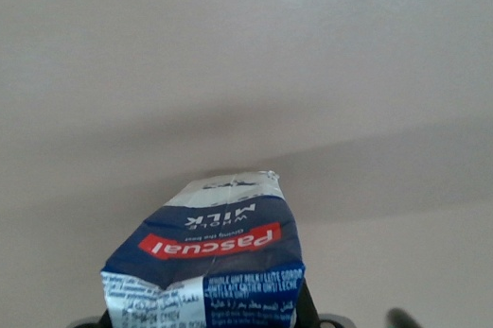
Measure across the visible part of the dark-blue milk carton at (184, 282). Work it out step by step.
Real span ≈ 5.7 cm
Edge pixels: (105, 294), (303, 265)
Span in pixels = √((303 - 105)² + (294 - 265)²) = 200 px
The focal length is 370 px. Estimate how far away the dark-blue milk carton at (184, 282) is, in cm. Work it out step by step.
Depth = focal length × real span / span in pixels = 370 × 5.7 / 200 = 10.5 cm
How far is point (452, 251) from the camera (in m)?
0.37
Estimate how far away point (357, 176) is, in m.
0.36
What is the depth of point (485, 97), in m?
0.33
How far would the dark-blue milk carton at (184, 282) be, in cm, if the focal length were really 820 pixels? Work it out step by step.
Depth = focal length × real span / span in pixels = 820 × 5.7 / 200 = 23.4 cm
